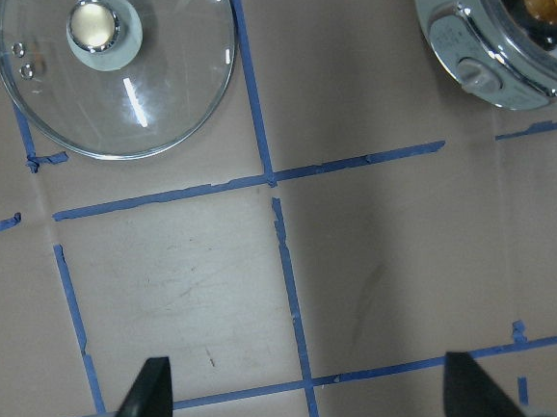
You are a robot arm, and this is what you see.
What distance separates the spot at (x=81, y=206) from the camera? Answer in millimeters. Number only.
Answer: 467
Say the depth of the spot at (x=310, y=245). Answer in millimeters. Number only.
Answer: 479
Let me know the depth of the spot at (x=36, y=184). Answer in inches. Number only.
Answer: 18.2
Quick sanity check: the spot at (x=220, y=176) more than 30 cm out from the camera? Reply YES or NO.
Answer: YES
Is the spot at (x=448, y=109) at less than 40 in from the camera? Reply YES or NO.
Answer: YES
